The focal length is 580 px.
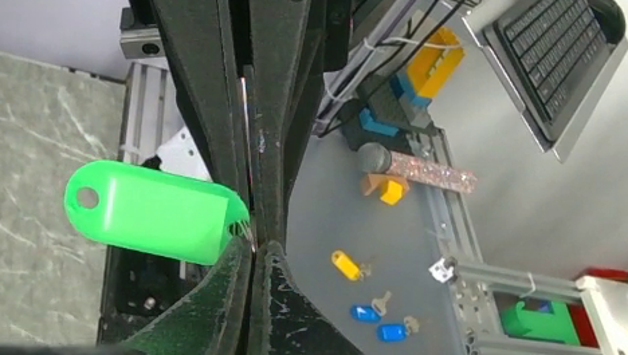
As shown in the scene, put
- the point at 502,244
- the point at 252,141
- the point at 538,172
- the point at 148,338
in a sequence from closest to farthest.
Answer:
the point at 148,338
the point at 252,141
the point at 538,172
the point at 502,244

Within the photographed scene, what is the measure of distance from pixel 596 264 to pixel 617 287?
3.497 feet

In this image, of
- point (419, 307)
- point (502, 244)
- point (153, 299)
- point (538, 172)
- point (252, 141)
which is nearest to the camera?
point (252, 141)

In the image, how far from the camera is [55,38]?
30.77 inches

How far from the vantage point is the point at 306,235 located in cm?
81.8

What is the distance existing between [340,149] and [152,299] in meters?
0.42

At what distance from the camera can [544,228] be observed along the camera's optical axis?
172.6 centimetres

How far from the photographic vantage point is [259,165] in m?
0.15

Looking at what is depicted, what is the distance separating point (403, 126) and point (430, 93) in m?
0.07

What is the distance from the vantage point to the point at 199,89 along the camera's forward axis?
14.4 cm

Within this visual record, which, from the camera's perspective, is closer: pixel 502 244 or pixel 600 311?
pixel 600 311

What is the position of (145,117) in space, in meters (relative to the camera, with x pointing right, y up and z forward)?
(-0.236, 0.084, 0.799)

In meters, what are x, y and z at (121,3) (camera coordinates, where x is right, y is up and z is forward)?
(-0.254, 0.230, 0.752)

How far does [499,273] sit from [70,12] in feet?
2.45

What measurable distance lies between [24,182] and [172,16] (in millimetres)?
608

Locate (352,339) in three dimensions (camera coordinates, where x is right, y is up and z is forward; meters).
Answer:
(0.049, -0.211, 0.755)

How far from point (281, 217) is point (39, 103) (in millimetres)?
685

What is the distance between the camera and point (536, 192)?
1568mm

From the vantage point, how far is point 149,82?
83.9 centimetres

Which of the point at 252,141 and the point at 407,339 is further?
the point at 407,339

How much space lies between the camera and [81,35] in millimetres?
785

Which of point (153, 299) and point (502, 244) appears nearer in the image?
point (153, 299)

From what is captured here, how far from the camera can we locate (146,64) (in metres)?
0.85
